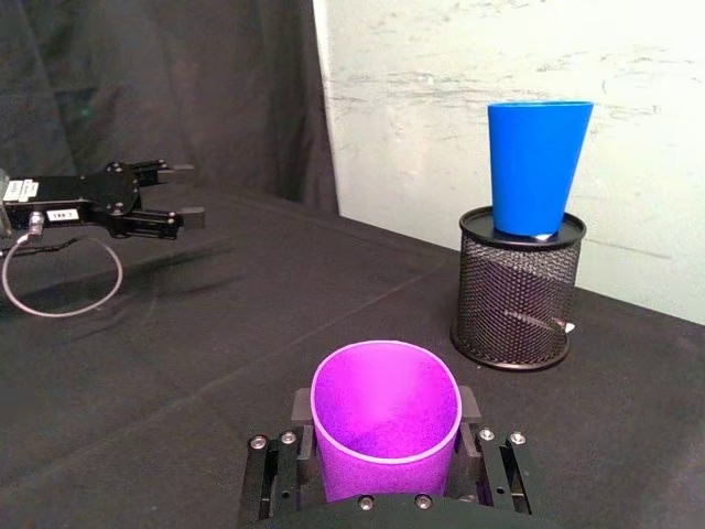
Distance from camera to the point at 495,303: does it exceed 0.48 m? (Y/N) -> N
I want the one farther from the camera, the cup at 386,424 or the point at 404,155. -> point at 404,155
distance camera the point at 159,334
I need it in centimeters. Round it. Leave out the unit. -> 38
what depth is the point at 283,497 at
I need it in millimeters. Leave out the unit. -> 120
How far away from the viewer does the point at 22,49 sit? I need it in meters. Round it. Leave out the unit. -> 0.67
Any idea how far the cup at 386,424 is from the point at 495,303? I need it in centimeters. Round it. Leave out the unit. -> 16
